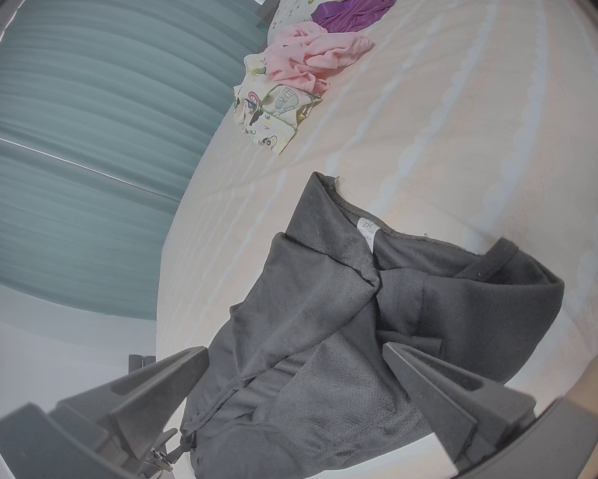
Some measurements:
Q: How far does the point at column 308, row 367 lie from the point of view of this shot? I need it in centimeters. Answer in JSON.
A: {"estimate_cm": 13.3}
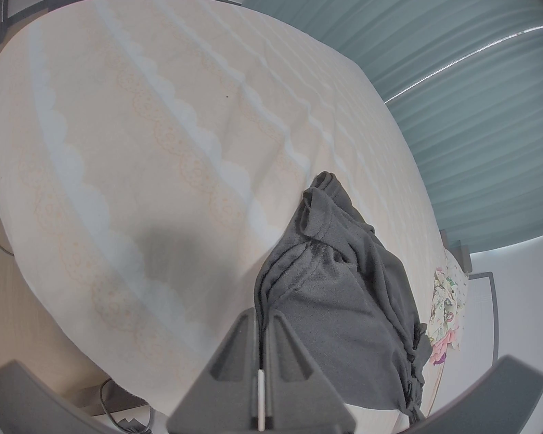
Q: How far does the point at column 306, row 75 lie from the point of view of this shot? I need it in centimeters. Answer in JSON.
A: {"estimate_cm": 25.9}
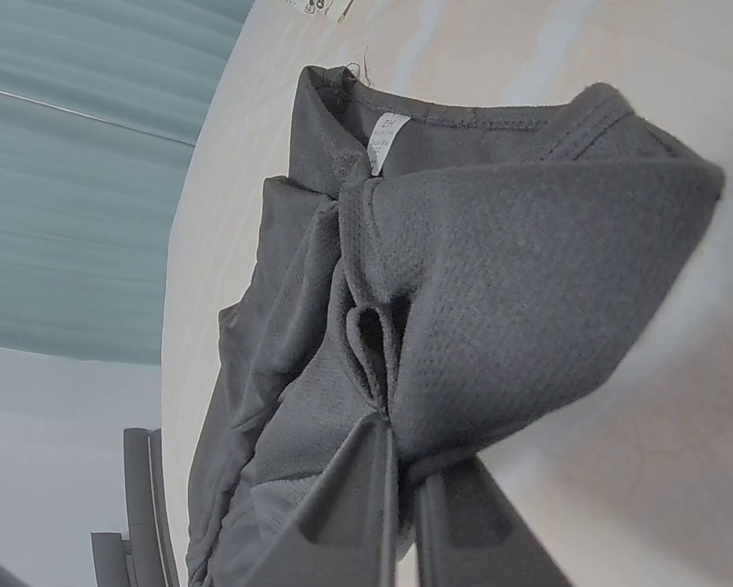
Q: How far does the point at column 369, row 24 lie from the point of view of this shot? I need it in centimeters. Answer in JSON.
A: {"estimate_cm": 17.8}
